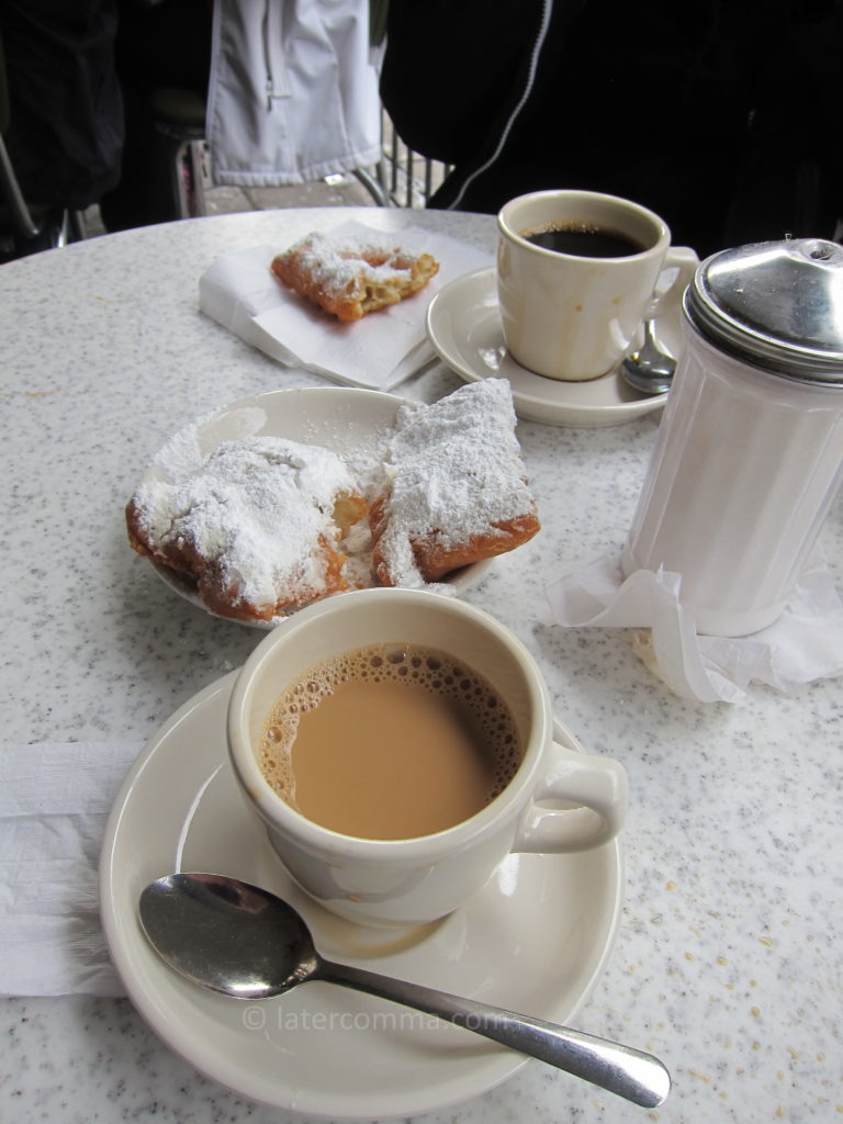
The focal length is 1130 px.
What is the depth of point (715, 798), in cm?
37.2
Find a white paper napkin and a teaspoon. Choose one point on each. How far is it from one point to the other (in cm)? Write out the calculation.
White paper napkin: pixel (323, 334), depth: about 56.4 cm
Teaspoon: pixel (288, 954), depth: about 31.1 cm
Offset across the image: about 22.2 cm
Depth offset = 56.4 - 31.1 = 25.3 cm
Distance = sqrt(offset across the image^2 + depth offset^2) = sqrt(22.2^2 + 25.3^2) = 33.7 cm
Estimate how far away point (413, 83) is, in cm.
76.0
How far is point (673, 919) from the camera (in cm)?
34.2
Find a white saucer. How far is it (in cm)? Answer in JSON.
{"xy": [314, 427], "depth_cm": 47.5}
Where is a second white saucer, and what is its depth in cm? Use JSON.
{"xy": [532, 392], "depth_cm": 52.5}
